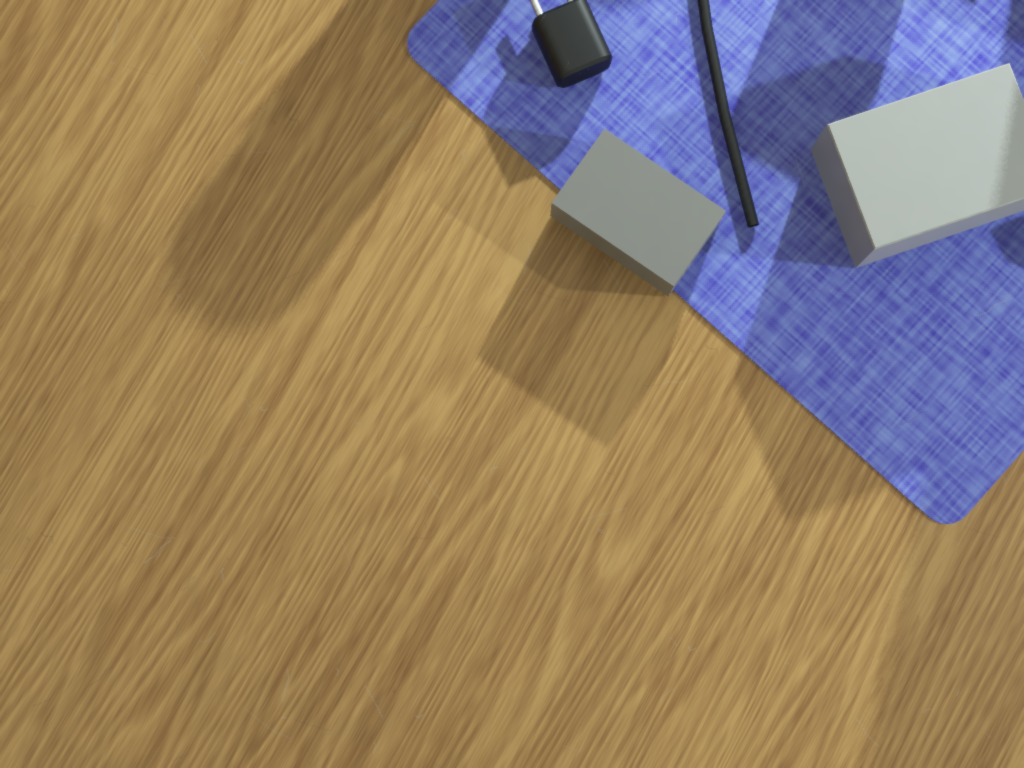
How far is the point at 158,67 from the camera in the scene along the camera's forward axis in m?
0.936

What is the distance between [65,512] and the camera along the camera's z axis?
35.59 inches

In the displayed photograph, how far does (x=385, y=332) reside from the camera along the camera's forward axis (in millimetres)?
917

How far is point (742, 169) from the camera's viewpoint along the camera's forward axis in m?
0.921

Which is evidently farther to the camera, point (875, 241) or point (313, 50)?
point (313, 50)

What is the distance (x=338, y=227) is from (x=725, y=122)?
0.724 ft

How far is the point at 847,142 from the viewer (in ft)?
2.880

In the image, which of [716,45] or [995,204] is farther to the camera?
[716,45]

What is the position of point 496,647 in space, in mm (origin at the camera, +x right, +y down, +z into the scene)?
(-8, 140, 895)

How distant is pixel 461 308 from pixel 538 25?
0.160 m

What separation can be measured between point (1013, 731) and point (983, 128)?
1.044 ft

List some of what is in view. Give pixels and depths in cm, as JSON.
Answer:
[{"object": "block", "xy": [636, 212], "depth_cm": 89.3}]

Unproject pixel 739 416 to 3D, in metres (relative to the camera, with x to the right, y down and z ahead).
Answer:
(0.123, 0.018, 0.911)

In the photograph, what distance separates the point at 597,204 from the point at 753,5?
154 millimetres

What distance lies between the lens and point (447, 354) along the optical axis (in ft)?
3.002

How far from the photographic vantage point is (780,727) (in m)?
0.889

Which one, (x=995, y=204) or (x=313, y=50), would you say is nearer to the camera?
(x=995, y=204)

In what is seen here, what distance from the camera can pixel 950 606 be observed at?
89.8 cm
